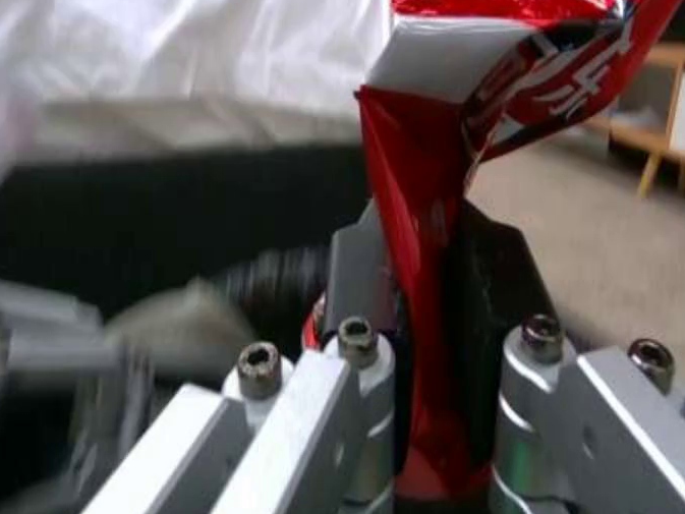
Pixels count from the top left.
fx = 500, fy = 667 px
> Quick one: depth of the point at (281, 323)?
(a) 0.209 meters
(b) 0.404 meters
a
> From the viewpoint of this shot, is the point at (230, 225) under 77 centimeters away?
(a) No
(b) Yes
b
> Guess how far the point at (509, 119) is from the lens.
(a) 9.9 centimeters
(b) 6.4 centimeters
a
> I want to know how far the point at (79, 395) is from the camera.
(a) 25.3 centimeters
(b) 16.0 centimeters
b
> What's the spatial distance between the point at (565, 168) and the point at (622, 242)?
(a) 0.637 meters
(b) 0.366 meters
a
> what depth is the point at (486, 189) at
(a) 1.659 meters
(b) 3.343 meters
a
